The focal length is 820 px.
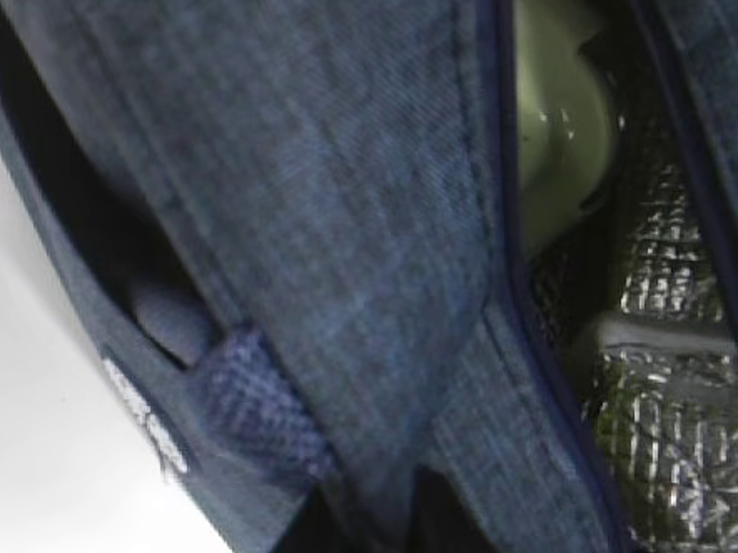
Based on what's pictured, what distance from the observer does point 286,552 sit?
9.1 centimetres

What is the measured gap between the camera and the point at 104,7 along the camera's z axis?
9.0 cm

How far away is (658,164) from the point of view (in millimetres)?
190

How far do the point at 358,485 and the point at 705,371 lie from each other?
0.356 feet

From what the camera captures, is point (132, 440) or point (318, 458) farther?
point (132, 440)

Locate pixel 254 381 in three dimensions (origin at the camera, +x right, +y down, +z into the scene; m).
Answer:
(-0.014, 0.012, 0.096)

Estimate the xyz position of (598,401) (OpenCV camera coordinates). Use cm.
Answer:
(5.3, 2.9, 19.1)

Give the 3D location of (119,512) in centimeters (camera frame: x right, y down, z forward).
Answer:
(-8.1, 7.6, 26.5)

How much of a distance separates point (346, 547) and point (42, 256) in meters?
0.213

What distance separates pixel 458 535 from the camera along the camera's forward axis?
96 millimetres

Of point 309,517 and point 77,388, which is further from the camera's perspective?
point 77,388

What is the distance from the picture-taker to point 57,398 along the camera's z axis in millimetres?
268

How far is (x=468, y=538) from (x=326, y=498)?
0.018m

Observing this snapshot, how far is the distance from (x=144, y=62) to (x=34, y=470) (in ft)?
0.689

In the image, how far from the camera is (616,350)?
0.195 m

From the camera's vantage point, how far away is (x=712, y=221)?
148 millimetres

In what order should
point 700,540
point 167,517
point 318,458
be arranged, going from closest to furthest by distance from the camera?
point 318,458
point 700,540
point 167,517

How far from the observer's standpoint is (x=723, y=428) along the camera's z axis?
170mm

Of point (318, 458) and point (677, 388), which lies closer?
point (318, 458)

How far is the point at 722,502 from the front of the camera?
0.164 metres

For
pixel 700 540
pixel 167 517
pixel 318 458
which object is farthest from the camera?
pixel 167 517

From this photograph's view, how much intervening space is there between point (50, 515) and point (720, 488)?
20.0 centimetres

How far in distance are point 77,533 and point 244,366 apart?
197mm
